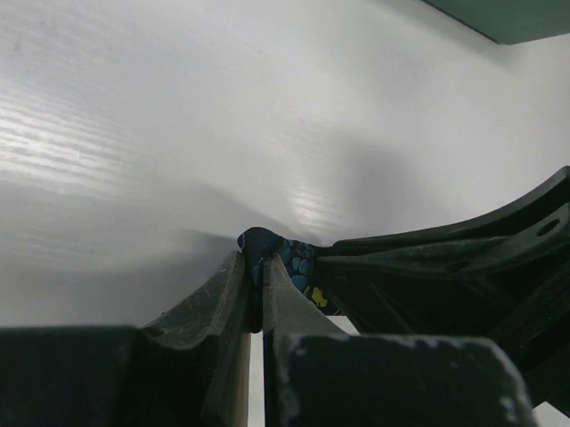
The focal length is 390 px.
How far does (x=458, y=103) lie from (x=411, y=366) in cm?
31.8

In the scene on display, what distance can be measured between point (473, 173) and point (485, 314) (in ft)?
0.678

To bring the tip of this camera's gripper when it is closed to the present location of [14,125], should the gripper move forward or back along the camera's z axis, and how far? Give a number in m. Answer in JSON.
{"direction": "back", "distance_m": 0.019}

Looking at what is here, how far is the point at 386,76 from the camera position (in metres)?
0.252

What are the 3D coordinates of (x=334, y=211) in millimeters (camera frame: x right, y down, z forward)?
(29, -1, 229)

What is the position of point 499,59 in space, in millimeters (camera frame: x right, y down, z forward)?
(189, -136, 347)

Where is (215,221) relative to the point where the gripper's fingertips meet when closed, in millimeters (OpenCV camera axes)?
(-22, -15, 32)

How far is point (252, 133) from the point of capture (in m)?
0.191

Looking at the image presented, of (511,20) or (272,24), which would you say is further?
(511,20)

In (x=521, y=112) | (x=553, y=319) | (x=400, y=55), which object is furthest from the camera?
(x=521, y=112)

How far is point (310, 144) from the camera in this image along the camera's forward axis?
21.5cm

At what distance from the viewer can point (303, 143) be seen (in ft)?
0.694

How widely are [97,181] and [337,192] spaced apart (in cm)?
13.2

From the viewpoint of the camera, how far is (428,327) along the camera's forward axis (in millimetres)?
169

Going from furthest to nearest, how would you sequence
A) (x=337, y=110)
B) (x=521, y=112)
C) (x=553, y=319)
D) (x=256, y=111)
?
(x=521, y=112) → (x=337, y=110) → (x=256, y=111) → (x=553, y=319)

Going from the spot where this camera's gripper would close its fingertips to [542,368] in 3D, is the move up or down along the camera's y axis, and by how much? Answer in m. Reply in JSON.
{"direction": "down", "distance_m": 0.034}

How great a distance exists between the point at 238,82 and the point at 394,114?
0.120 meters

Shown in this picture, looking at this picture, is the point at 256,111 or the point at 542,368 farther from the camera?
the point at 256,111

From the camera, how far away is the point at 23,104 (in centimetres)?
13.2

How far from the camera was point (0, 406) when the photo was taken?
29mm

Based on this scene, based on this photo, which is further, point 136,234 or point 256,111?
point 256,111

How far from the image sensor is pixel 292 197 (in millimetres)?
209

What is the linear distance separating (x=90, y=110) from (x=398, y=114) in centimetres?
19.2

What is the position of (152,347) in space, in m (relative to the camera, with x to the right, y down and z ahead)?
(-0.013, 0.014, 0.038)

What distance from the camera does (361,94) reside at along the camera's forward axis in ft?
0.781

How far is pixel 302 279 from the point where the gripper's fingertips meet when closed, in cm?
3.6

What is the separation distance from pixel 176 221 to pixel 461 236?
0.129m
